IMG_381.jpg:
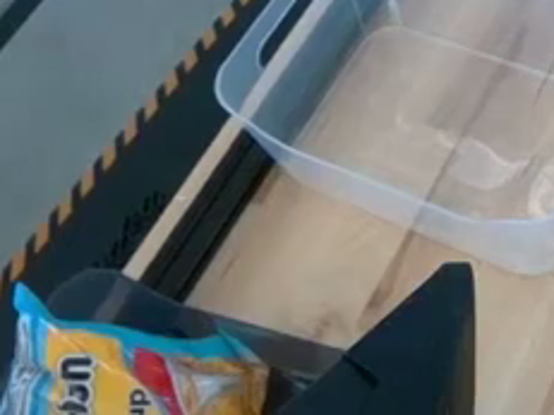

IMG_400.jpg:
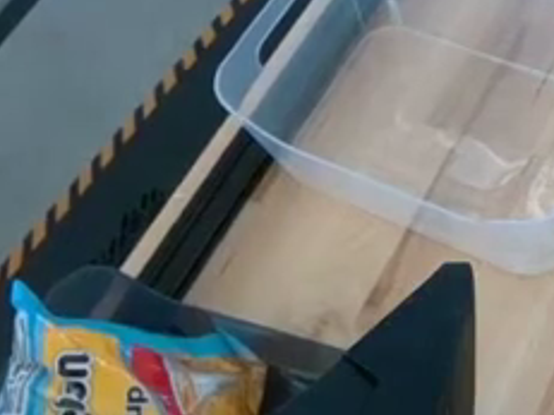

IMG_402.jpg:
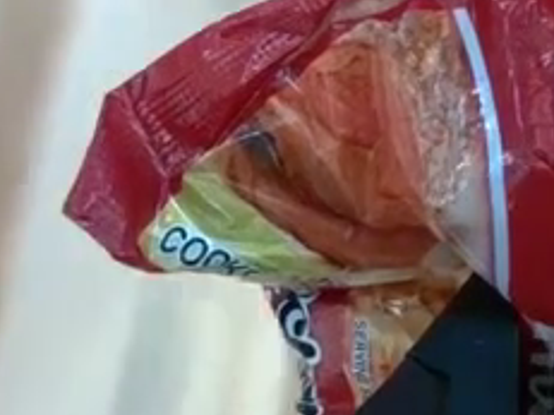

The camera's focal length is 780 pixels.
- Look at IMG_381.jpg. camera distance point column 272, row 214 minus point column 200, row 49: -48 in
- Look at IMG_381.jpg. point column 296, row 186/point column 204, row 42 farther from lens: Point column 204, row 42
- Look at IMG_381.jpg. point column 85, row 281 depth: 15 in
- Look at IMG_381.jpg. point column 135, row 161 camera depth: 63 in
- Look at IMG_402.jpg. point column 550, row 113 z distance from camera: 3 in
